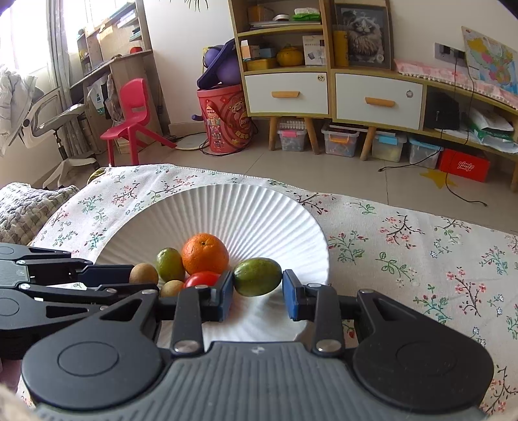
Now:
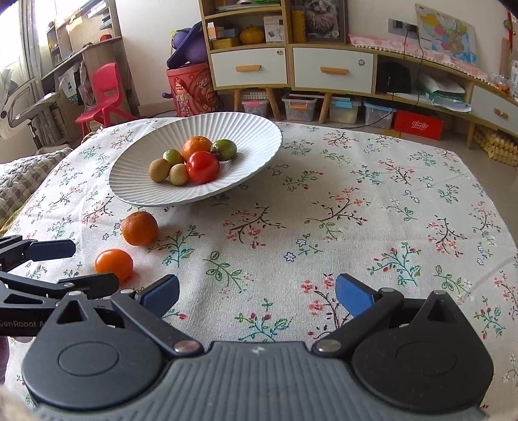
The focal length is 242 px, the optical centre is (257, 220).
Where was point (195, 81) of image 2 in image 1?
[228, 105]
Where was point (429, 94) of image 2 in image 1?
[478, 132]
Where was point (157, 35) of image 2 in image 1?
[189, 50]
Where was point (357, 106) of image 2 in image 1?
[402, 143]
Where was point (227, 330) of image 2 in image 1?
out of view
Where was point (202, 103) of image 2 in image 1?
[235, 129]
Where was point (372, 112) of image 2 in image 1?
[417, 150]
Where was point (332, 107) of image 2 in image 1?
[375, 143]
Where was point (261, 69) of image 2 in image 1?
[299, 96]
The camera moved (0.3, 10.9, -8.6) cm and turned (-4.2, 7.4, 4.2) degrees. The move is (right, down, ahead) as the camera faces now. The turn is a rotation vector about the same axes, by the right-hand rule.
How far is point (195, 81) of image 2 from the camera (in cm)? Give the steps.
Match in image 1: (228, 105)
Lens distortion: too large to triangulate
Estimated depth ~ 109.4 cm
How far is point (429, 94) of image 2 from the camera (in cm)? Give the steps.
Match in image 1: (478, 132)
Lens distortion: too large to triangulate
Estimated depth ~ 82.1 cm
